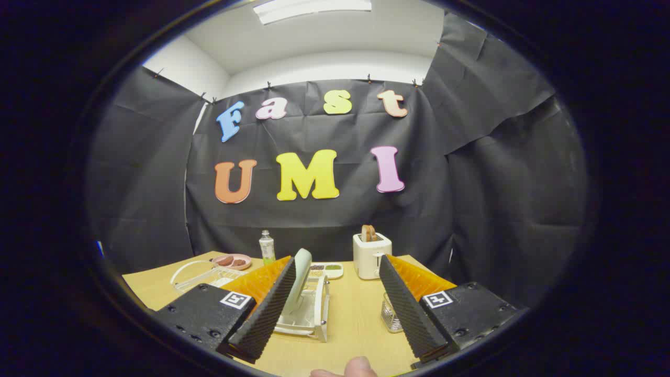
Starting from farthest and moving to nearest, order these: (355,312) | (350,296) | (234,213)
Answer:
(234,213) > (350,296) > (355,312)

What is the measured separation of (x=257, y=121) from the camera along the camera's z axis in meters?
0.860

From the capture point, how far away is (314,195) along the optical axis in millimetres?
830

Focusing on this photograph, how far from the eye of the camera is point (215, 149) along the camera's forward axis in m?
0.823

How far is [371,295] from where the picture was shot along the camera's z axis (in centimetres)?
38.1

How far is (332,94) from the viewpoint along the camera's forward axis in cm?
89.4

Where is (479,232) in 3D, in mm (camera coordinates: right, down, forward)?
(704, 231, 600)

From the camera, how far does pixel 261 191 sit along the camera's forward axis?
2.676 ft

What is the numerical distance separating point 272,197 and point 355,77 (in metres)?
1.111

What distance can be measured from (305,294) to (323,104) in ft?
3.475

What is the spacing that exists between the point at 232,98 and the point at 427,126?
4.601ft

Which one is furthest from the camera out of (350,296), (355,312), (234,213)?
(234,213)

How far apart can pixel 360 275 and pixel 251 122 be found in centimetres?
108.9

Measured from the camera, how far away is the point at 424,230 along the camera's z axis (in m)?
0.821

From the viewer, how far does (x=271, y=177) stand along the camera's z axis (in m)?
0.827

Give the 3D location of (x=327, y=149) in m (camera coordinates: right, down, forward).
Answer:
(-0.066, -0.260, 0.859)

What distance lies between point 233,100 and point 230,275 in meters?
1.280

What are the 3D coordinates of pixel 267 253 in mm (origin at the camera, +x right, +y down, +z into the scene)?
(-281, 272, 575)

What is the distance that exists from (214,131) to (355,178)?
101.6cm

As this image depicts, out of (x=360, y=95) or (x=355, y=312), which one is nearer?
(x=355, y=312)

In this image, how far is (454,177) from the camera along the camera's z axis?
79.7 cm
